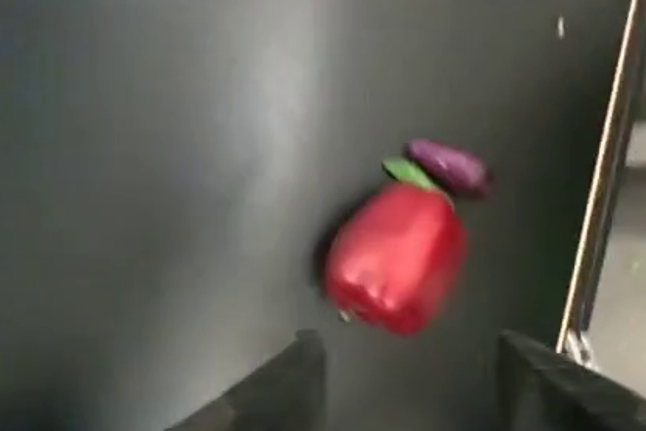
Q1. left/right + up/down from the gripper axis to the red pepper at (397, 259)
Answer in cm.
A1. The gripper should go 0.5 centimeters to the right and 3.1 centimeters down.

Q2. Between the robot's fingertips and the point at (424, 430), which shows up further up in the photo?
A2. The robot's fingertips are further up in the photo.

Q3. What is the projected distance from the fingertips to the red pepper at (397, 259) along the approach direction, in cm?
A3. The red pepper at (397, 259) is 14.9 centimeters ahead.

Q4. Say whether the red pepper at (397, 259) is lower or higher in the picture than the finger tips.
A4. The red pepper at (397, 259) is higher in the picture.

